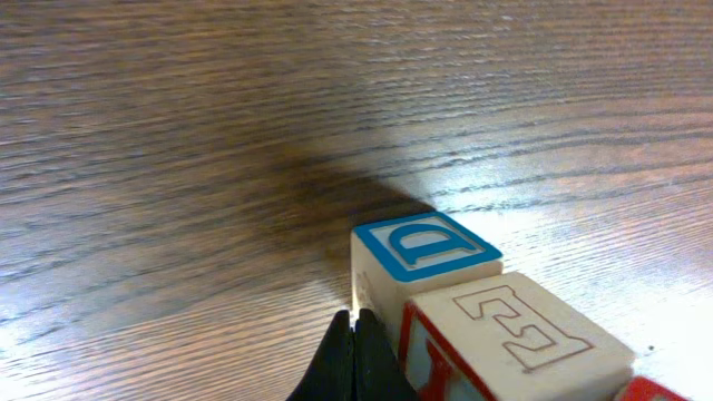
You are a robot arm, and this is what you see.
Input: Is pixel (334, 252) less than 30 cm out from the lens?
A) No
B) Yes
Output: B
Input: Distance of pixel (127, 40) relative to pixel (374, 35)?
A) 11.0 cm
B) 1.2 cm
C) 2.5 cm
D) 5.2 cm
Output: D
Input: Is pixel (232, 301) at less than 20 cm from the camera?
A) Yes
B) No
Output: A
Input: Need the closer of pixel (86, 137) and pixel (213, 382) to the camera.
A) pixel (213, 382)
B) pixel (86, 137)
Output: B
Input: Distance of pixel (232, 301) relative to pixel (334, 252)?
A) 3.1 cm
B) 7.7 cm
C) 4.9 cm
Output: A
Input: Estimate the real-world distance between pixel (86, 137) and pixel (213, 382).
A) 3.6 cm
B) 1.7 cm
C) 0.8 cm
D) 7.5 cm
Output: D
